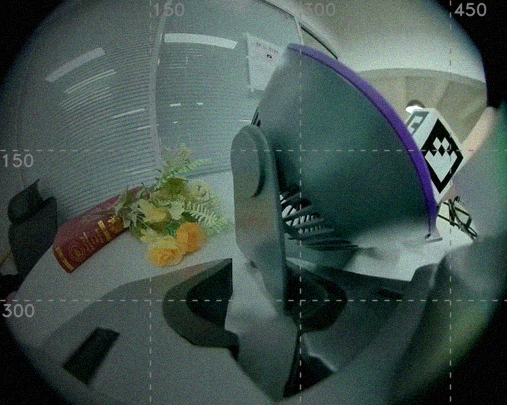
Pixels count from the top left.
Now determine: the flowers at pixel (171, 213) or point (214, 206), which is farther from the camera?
Point (214, 206)
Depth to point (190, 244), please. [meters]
0.129 metres
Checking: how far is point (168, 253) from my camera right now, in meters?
0.109 metres
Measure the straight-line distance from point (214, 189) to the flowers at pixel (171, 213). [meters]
0.244 metres
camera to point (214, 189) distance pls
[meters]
0.371 metres
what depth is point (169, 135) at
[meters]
0.470 metres
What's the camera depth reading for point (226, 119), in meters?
0.584 metres
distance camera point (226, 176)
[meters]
0.542 metres
